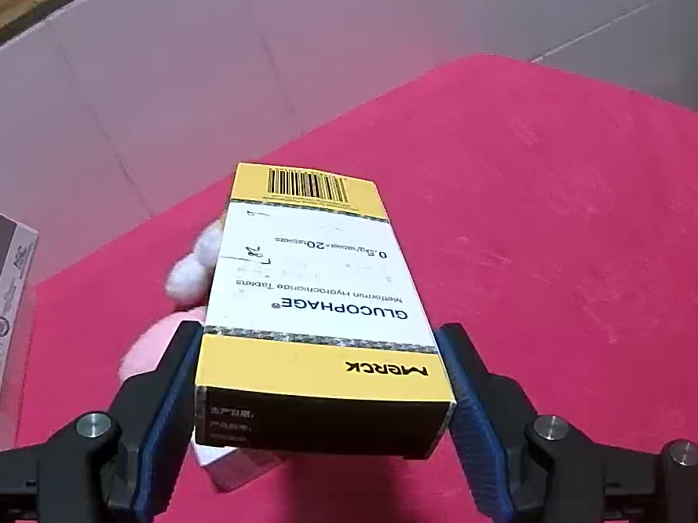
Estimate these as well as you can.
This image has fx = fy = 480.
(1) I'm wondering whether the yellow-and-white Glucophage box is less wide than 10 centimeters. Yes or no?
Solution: yes
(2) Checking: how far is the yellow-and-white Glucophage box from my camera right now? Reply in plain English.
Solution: The yellow-and-white Glucophage box is at a depth of 11.7 centimeters.
